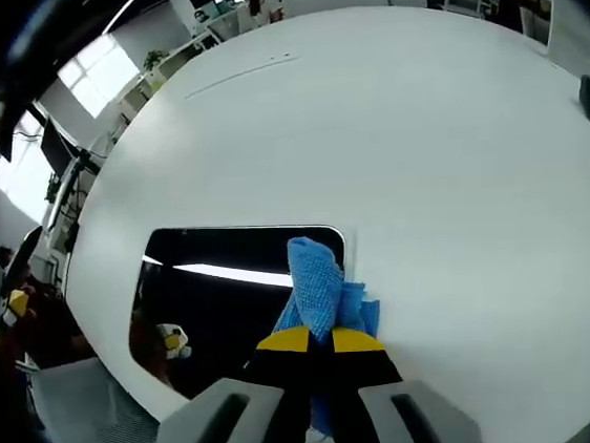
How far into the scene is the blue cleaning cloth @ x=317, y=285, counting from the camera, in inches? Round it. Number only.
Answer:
4
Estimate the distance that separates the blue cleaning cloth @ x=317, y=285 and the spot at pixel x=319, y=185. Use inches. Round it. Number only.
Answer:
4
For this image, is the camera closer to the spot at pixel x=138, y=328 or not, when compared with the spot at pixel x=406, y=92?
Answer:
Yes.
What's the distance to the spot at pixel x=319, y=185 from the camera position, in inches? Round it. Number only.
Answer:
7
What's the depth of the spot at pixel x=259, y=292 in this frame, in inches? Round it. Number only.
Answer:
6
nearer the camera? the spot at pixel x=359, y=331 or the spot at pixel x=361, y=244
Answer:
spot at pixel x=359, y=331
